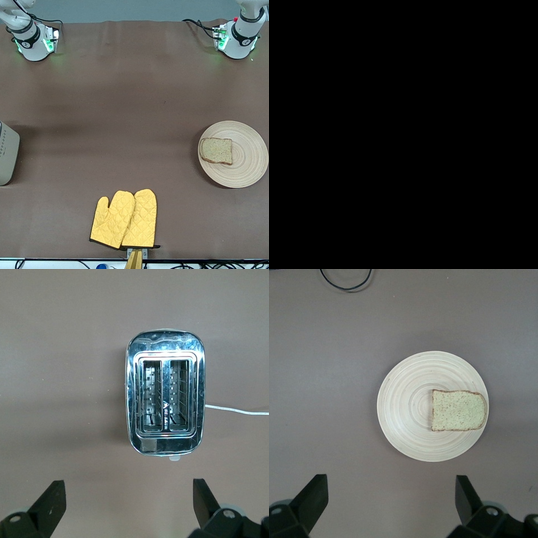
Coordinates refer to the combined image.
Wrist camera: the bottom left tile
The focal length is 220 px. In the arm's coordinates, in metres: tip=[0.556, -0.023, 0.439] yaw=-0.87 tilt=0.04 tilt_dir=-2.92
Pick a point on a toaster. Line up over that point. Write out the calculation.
Toaster: pixel (165, 398)
Spot straight below the gripper: (139, 414)
Gap right in the picture ~ 0.051 m
Gap up in the picture ~ 0.031 m
Picture right, in the arm's axes = (cos(yaw), sin(yaw)) = (cos(-0.87), sin(-0.87)) = (0.645, -0.764)
Picture up, in the arm's axes = (-sin(yaw), cos(yaw)) = (0.764, 0.645)
Move = gap right * picture right + gap up * picture up = 0.051 * (0.645, -0.764) + 0.031 * (0.764, 0.645) = (0.057, -0.019) m
Target = tip + move = (0.556, -0.023) + (0.057, -0.019) = (0.613, -0.042) m
Length of the move = sqrt(0.057**2 + (-0.019)**2) = 0.060 m
Already lined up (within 0.02 m)? 0.060 >= 0.02, so no
